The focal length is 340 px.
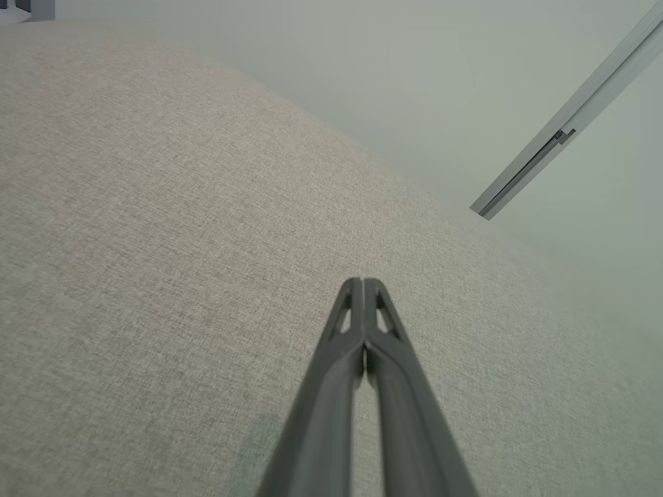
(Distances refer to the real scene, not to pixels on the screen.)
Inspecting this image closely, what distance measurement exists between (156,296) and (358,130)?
0.572 m

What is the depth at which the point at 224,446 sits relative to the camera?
0.148 metres

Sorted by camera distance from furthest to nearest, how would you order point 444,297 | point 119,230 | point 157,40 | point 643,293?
point 643,293 → point 157,40 → point 444,297 → point 119,230

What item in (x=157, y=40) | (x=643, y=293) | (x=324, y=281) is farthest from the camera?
(x=643, y=293)

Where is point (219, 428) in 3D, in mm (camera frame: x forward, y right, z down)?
(152, -47, 77)

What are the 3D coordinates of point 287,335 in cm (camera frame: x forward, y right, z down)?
(19.1, -2.4, 4.7)

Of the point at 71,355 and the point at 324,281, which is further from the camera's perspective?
the point at 324,281

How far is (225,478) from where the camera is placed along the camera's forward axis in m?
0.142

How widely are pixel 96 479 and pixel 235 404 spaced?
5.3cm

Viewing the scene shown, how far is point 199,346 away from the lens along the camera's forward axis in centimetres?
17.0

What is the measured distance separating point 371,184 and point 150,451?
27.6 centimetres

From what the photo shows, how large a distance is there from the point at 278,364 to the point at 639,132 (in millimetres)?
756

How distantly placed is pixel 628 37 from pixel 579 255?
1.501ft

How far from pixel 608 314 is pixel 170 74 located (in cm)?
57.7

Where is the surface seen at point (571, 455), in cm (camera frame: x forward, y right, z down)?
(21.6, 16.3, 14.3)

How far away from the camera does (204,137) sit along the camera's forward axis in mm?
278

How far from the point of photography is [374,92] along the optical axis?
620mm

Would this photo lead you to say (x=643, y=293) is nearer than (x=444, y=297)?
No

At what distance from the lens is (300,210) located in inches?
10.41

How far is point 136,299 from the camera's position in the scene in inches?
6.77

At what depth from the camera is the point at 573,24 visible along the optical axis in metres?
0.483

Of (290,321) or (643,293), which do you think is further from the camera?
(643,293)

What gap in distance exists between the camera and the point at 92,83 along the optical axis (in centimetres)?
27.2
